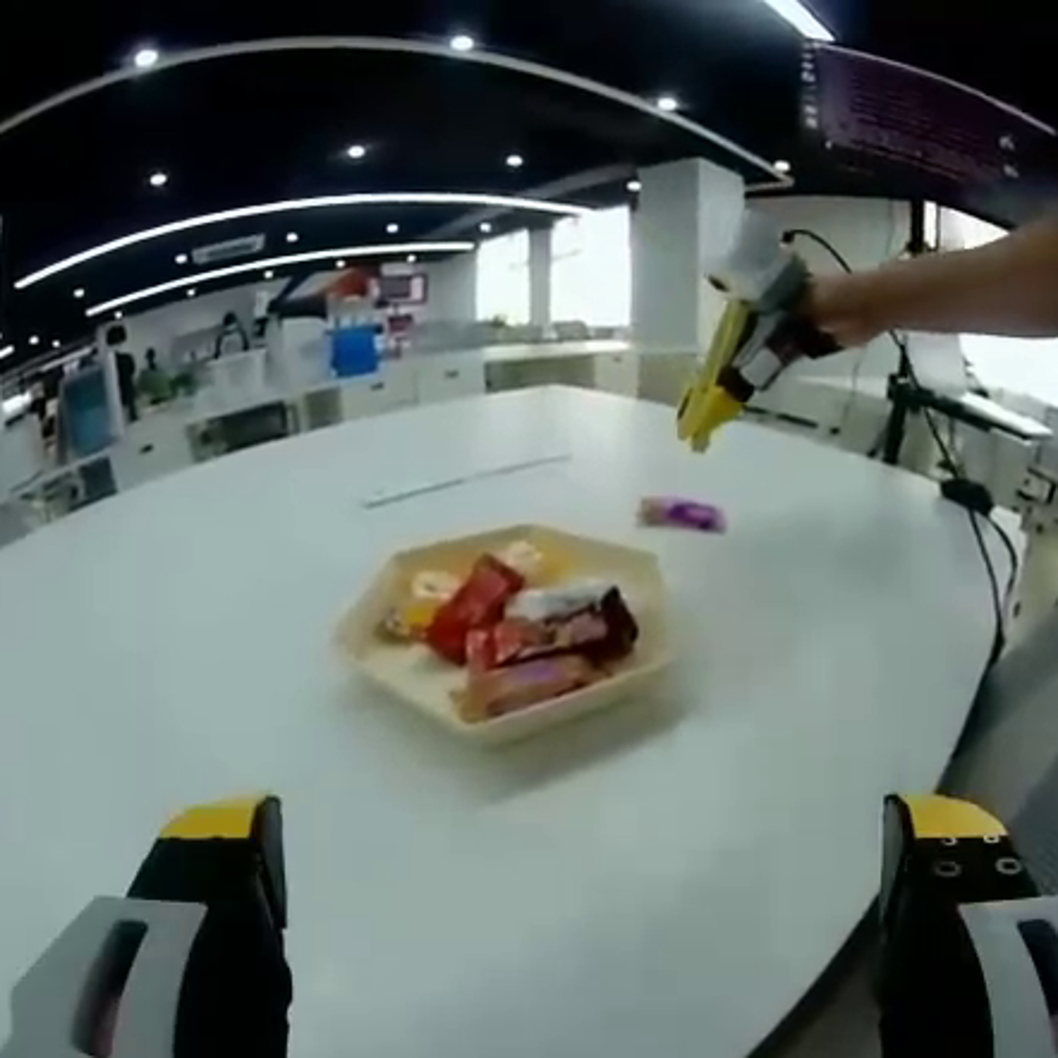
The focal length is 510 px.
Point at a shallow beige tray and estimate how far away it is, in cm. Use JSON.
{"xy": [508, 630], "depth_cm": 28.7}
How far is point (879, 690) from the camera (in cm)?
26.9
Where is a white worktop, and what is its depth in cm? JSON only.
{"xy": [156, 695], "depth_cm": 25.0}
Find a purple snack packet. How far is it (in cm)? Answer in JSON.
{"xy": [680, 513], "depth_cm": 48.0}
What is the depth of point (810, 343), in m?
0.360
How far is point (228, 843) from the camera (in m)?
0.073
